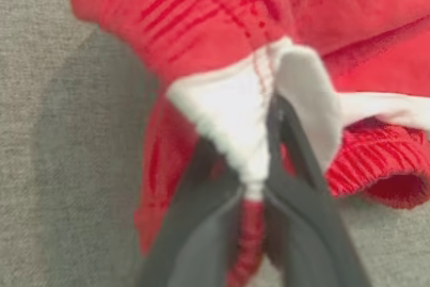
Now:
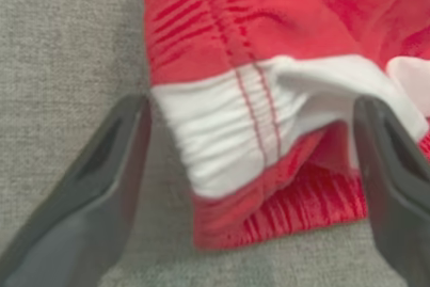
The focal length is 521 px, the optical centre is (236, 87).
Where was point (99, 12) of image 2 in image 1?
out of view
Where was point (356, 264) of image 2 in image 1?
out of view
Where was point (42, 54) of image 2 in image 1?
out of view
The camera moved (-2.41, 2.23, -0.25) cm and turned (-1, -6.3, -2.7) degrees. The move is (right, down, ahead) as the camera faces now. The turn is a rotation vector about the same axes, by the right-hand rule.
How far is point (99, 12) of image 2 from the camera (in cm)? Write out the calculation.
In image 1: out of view, so can't triangulate
Depth by eye ≈ 15.0 cm
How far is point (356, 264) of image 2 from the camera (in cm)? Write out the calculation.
In image 1: out of view, so can't triangulate
Depth by eye ≈ 14.2 cm
